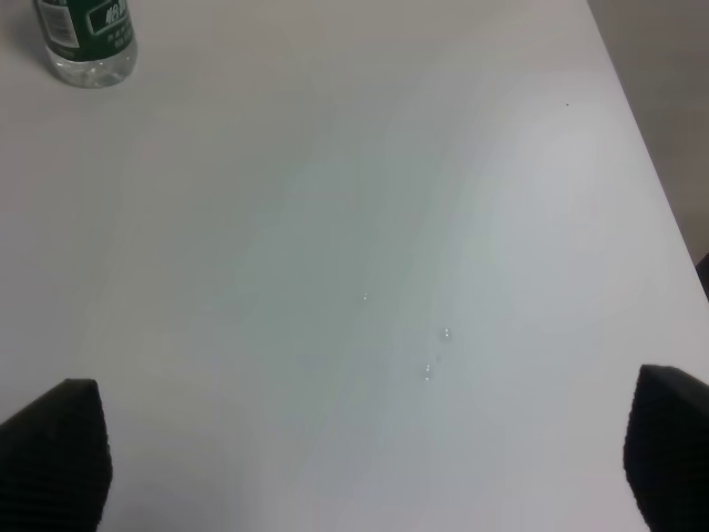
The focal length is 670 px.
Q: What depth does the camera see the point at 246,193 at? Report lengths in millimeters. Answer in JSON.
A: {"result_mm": 424}
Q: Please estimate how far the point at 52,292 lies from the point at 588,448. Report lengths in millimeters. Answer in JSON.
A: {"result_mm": 297}
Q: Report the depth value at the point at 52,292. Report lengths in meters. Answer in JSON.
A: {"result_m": 0.37}
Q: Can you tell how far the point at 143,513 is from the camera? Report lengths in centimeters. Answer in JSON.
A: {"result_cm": 31}
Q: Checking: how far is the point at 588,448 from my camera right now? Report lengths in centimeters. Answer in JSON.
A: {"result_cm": 35}
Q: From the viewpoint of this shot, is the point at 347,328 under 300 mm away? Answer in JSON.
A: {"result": false}
